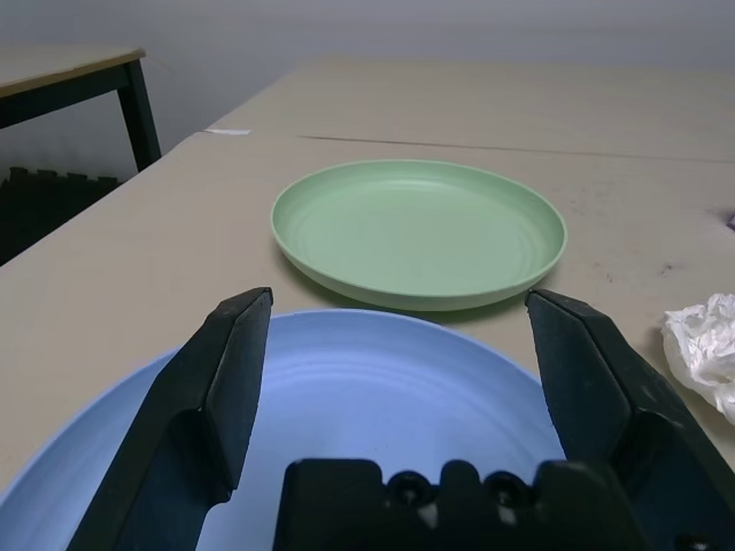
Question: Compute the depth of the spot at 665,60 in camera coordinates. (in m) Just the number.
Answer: 1.057

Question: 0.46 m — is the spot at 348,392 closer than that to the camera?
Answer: Yep.

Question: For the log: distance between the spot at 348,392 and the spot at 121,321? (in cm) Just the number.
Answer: 13.5

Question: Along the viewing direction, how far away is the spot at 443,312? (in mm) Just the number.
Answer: 250

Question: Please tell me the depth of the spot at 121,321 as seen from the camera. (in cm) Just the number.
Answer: 24.3

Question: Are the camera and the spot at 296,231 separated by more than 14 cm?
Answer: Yep.

